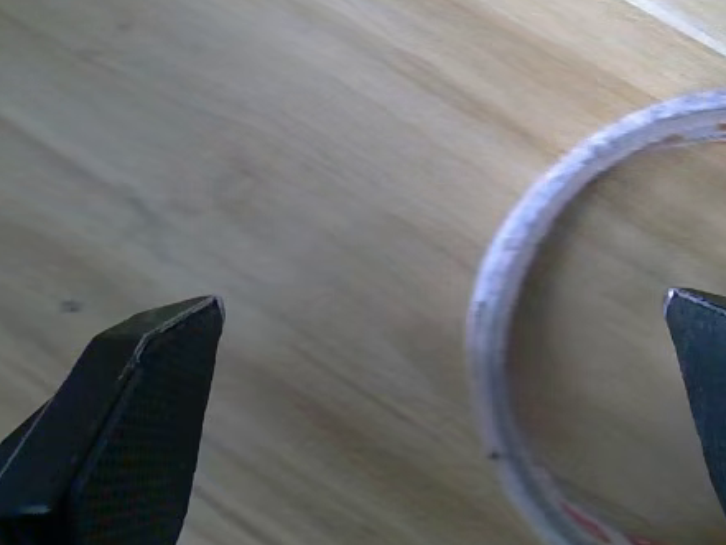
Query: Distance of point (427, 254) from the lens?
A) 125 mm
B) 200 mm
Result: A
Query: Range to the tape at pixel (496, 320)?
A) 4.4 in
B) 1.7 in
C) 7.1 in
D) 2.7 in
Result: A
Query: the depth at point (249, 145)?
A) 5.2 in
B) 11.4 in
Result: A
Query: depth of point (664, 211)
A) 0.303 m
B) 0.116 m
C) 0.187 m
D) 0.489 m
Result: B
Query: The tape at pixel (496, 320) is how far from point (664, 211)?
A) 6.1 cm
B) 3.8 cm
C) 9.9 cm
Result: B
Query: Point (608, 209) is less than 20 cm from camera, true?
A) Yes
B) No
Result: A
